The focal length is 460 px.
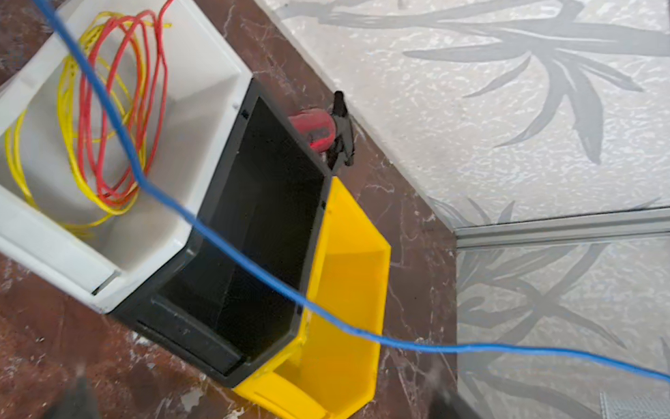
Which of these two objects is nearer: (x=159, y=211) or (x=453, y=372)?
(x=159, y=211)

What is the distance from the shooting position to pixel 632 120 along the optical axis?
2.193 feet

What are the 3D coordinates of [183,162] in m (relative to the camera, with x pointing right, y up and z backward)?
(-0.106, 0.031, -0.303)

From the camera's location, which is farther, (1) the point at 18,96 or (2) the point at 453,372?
(2) the point at 453,372

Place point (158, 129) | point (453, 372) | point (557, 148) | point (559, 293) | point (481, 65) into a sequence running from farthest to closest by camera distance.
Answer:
point (559, 293) > point (453, 372) > point (557, 148) > point (481, 65) > point (158, 129)

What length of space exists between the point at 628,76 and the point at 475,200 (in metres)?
0.337

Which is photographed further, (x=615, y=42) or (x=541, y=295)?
(x=541, y=295)

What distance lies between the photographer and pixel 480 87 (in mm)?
639

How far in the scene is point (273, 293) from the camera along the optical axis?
0.367m

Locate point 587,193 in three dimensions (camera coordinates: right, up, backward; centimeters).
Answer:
(40.0, 3.2, -83.1)

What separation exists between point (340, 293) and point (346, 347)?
53mm

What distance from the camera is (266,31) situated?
48.7 centimetres

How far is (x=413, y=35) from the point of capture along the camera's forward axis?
0.564m

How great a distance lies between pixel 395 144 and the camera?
765 millimetres

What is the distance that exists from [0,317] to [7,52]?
151 millimetres

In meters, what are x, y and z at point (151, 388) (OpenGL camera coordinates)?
(-0.132, -0.117, -0.324)

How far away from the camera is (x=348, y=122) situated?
0.562 meters

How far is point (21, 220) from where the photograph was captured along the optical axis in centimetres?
21.7

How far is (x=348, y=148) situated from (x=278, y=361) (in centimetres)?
28.4

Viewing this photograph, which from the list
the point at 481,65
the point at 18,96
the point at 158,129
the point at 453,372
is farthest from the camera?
the point at 453,372

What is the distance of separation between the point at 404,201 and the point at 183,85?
1.574 ft

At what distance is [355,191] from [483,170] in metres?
0.287

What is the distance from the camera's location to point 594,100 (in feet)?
2.113
